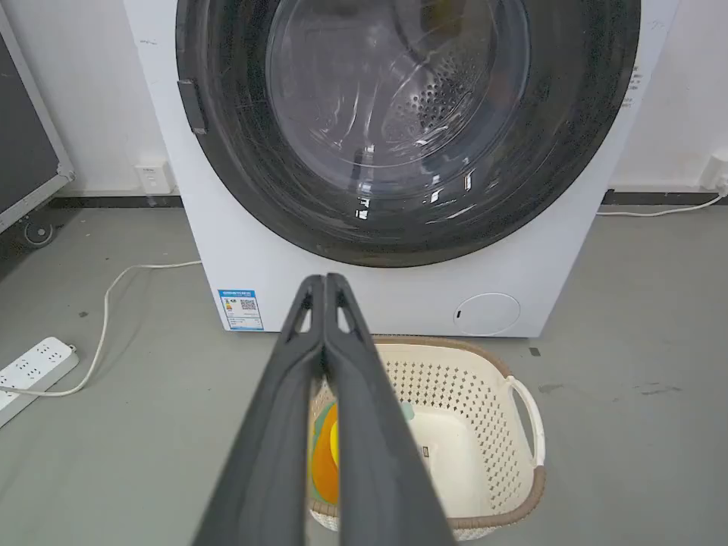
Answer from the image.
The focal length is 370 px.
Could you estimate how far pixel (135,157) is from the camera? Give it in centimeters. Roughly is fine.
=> 106cm
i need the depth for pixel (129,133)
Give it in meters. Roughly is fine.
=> 1.01m
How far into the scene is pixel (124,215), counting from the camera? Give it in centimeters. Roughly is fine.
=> 115cm
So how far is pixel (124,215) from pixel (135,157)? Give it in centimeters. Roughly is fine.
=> 21cm
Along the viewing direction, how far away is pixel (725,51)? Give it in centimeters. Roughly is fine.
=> 88cm
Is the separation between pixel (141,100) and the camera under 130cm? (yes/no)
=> yes
